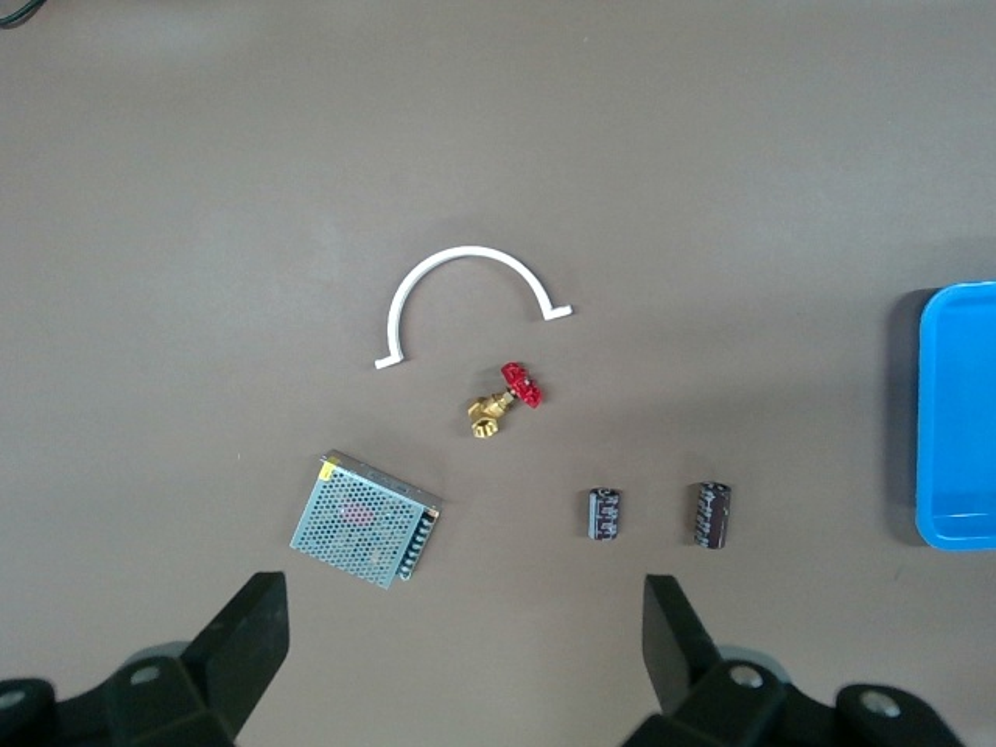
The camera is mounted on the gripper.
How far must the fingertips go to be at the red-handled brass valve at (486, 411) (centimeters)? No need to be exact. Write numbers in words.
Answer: forty-three centimetres
